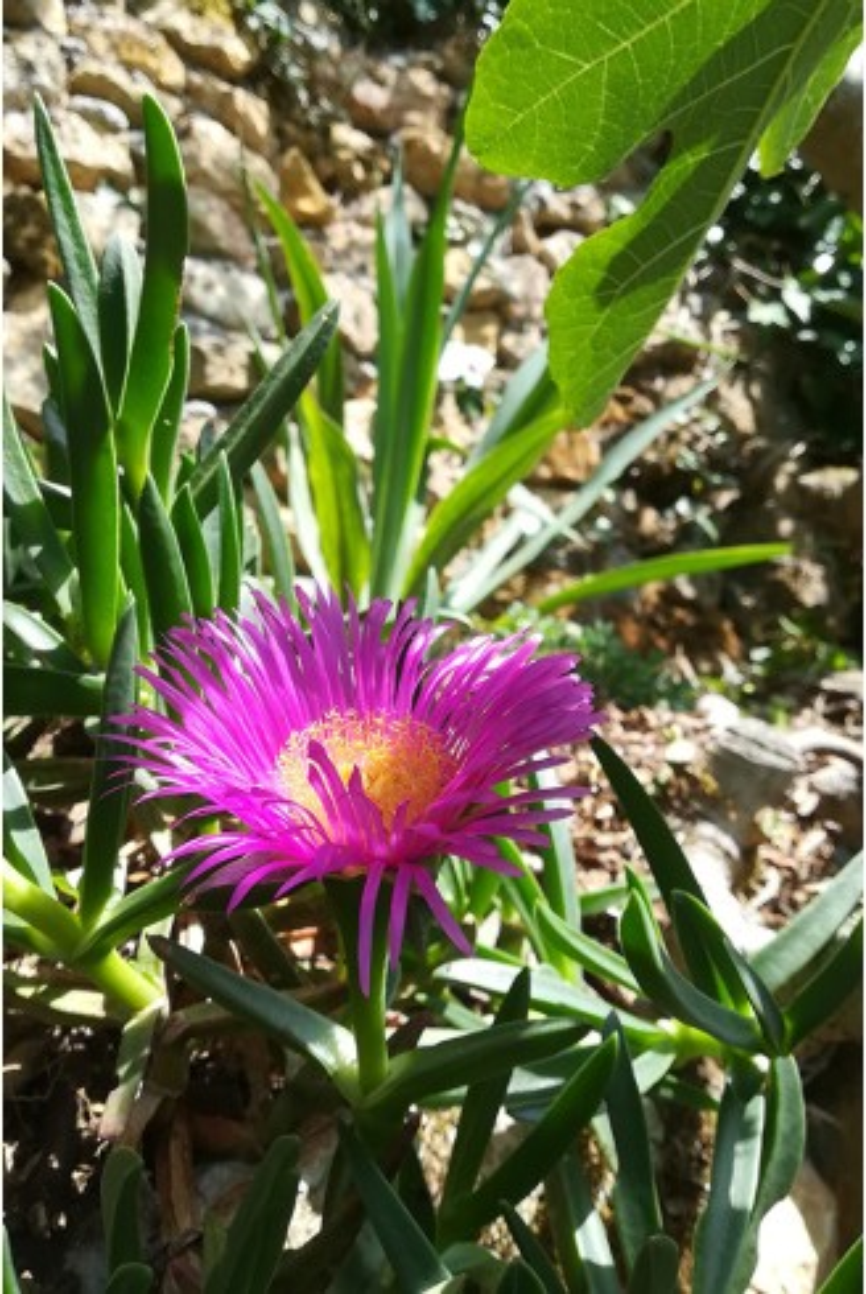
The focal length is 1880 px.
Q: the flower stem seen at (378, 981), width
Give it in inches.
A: 0.3 inches.
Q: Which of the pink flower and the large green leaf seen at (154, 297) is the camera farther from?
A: The large green leaf.
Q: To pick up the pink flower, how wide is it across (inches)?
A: 3.1 inches.
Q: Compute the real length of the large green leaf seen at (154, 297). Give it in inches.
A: 3.5 inches.
